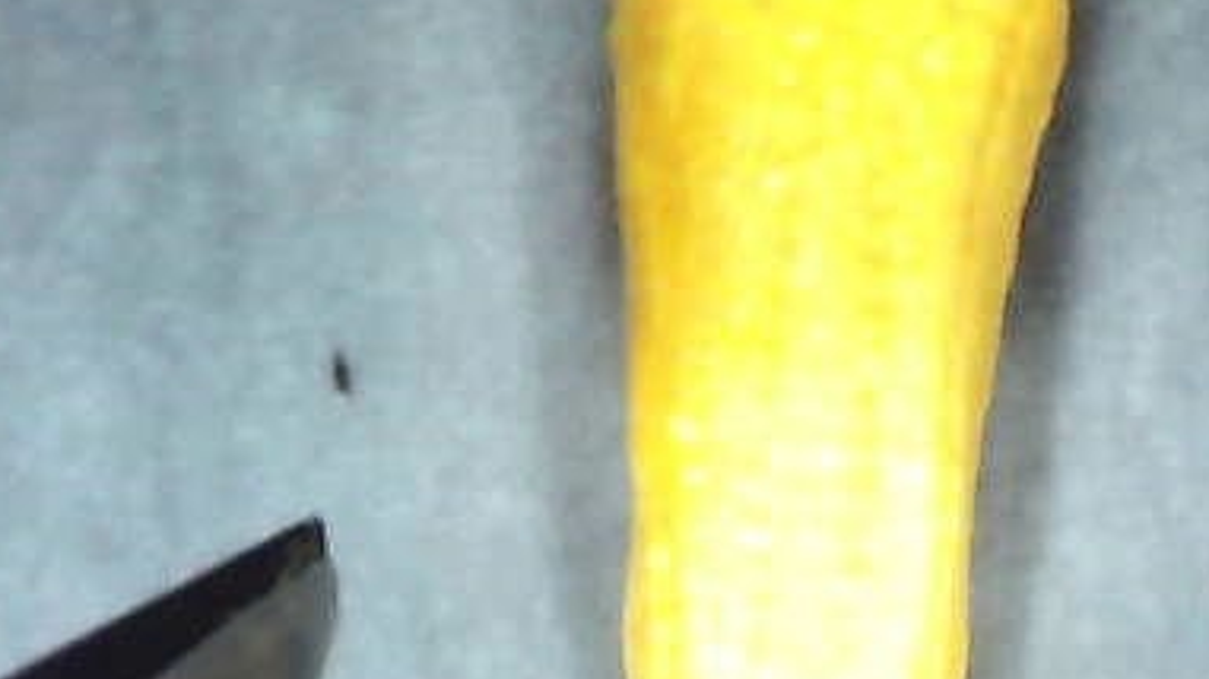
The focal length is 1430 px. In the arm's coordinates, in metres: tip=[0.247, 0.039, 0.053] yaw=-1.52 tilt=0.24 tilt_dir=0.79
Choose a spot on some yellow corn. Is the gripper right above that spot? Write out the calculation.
Yellow corn: pixel (820, 388)
Where the gripper would land: (841, 534)
Offset right in the picture ≈ -0.003 m
Offset up in the picture ≈ 0.015 m
Picture right, in the arm's axes = (cos(yaw), sin(yaw)) = (cos(-1.52), sin(-1.52)) = (0.051, -0.999)
Picture up, in the arm's axes = (-sin(yaw), cos(yaw)) = (0.999, 0.051)
Move = offset right × picture right + offset up × picture up = -0.003 × (0.051, -0.999) + 0.015 × (0.999, 0.051) = (0.015, 0.004) m
Target = tip + move = (0.247, 0.039) + (0.015, 0.004) = (0.262, 0.043) m
Distance to move = √(0.015² + 0.004²) = 0.016 m
Lined up (within 0.02 m)? 0.016 < 0.02, so yes
